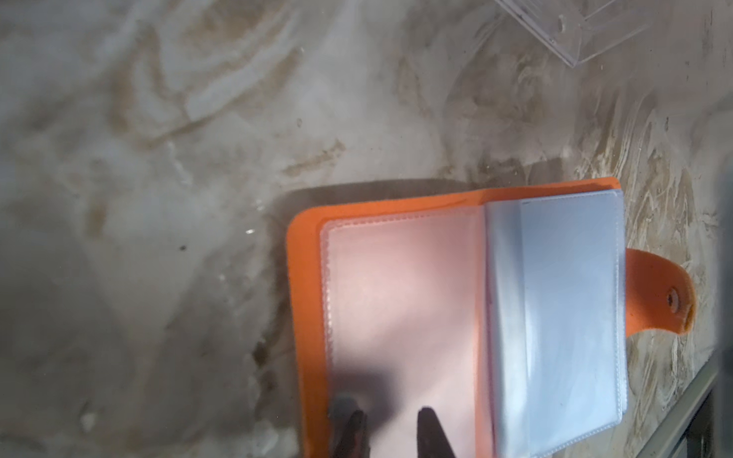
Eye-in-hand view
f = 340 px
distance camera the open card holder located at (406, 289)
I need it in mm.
97 mm

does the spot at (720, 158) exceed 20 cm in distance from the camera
yep

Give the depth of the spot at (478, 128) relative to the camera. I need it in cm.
12.4 cm

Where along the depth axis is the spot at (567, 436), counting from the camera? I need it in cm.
12.9 cm

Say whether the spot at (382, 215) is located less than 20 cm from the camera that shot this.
yep

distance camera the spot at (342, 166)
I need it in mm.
96 mm

